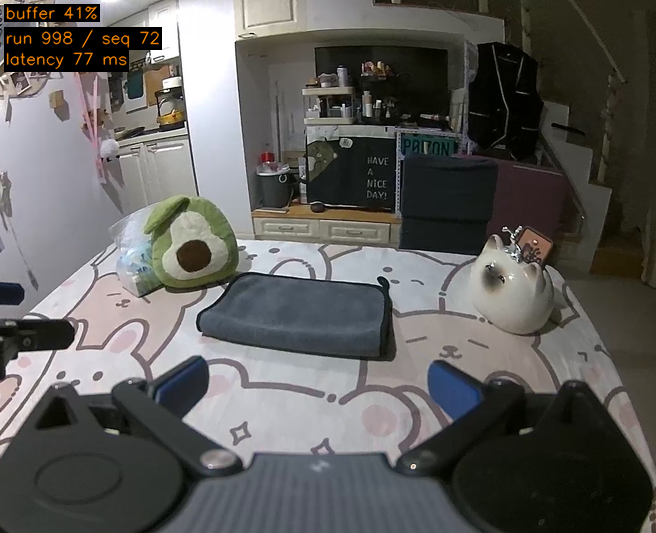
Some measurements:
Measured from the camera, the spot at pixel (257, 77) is 7 feet away.
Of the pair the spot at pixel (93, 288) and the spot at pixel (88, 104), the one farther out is the spot at pixel (88, 104).
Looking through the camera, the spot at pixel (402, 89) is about 7 feet away.
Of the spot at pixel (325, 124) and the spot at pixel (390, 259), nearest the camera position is the spot at pixel (390, 259).
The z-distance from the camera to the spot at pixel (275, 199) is 8 feet.
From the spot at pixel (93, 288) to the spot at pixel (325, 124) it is 6 feet.
